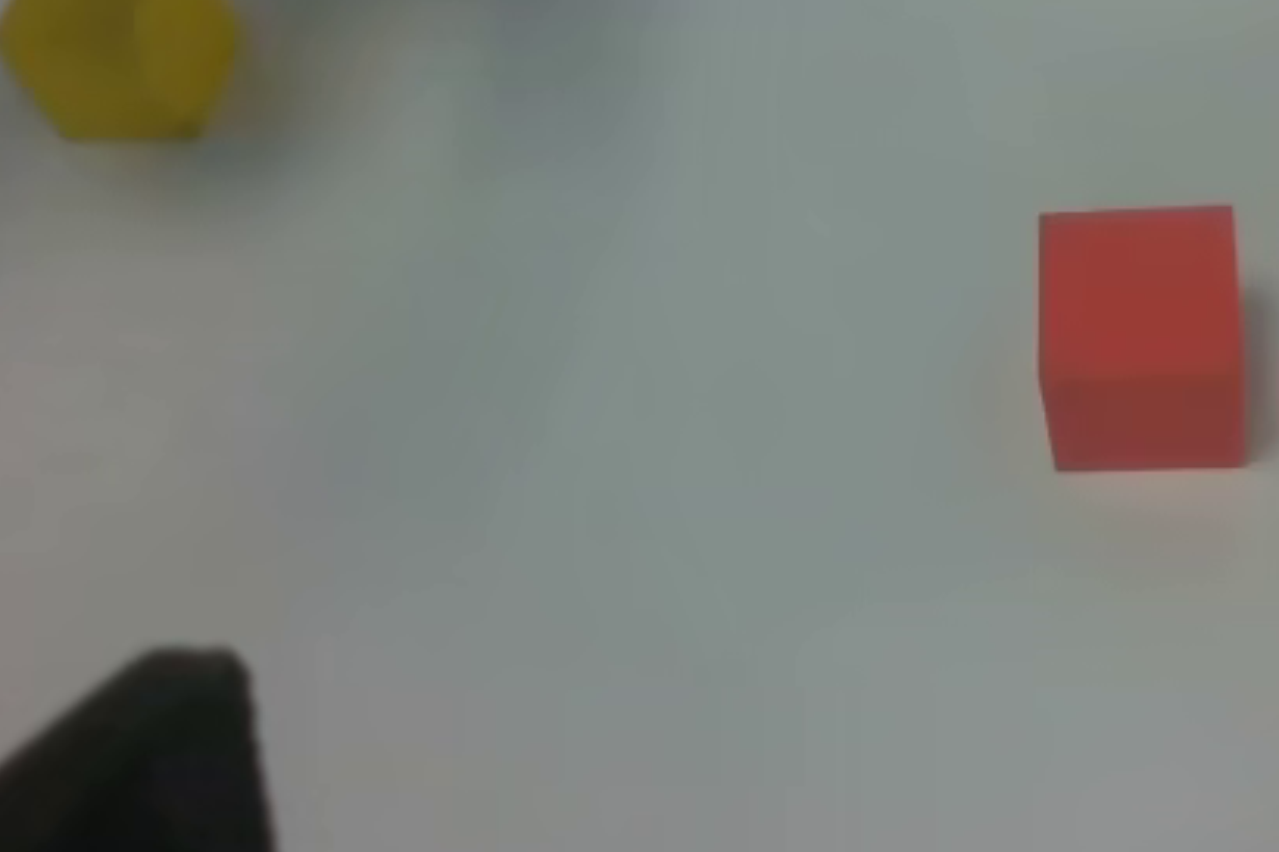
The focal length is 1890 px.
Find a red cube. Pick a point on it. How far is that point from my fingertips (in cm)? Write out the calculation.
Where the fingertips would meet: at (878, 713), depth ≈ 12.0 cm
Red cube: at (1140, 335), depth ≈ 37.3 cm
Ahead = object depth - fingertip depth = 37.3 - 12.0 = 25.3 cm
Right of the fingertips ≈ 5.7 cm
Down from the fingertips ≈ -1.1 cm
Straight-line distance = √(ahead² + right² + down²) = √(25.3² + 5.7² + (-1.1)²) = 26.0 cm
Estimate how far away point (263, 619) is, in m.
0.407
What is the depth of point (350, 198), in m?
0.477
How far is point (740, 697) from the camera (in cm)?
37.7
